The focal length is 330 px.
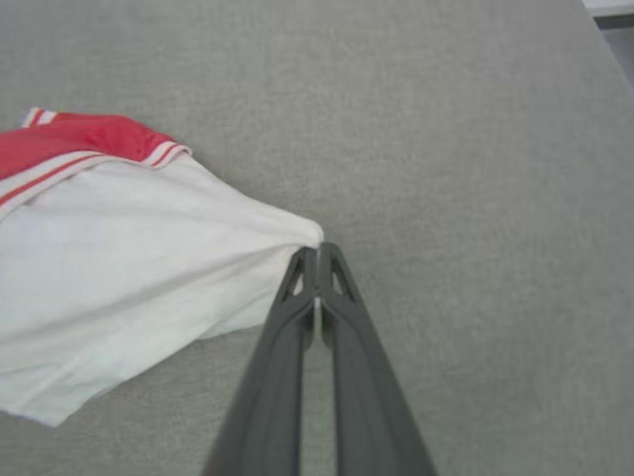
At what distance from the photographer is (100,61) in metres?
0.215

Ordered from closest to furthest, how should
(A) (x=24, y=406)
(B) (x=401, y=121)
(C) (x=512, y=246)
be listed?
(A) (x=24, y=406) → (C) (x=512, y=246) → (B) (x=401, y=121)

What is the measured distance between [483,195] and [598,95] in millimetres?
140

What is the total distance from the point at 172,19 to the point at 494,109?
24.0cm

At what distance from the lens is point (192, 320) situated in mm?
154

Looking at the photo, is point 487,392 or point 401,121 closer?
point 487,392

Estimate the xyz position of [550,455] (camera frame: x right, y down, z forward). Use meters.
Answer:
(0.117, 0.109, 0.157)

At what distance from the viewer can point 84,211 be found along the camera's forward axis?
0.160m

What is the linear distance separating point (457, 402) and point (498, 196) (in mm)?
122

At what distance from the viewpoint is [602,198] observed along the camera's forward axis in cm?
20.2

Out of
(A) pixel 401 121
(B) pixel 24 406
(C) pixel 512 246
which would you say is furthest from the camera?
(A) pixel 401 121

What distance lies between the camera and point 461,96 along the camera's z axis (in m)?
0.219

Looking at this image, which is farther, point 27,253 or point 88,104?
point 88,104

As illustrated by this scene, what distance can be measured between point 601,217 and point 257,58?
246 mm

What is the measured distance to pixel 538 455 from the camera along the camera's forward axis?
6.18 inches

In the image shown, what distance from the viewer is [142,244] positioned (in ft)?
0.507

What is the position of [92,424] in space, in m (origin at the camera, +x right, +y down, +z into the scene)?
(-0.111, 0.093, 0.155)

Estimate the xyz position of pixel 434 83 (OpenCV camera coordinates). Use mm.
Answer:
(82, -107, 221)

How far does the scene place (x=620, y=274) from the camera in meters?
0.186

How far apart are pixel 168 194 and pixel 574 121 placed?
0.270 m

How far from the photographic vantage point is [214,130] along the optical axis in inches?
7.81

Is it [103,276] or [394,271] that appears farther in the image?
[394,271]
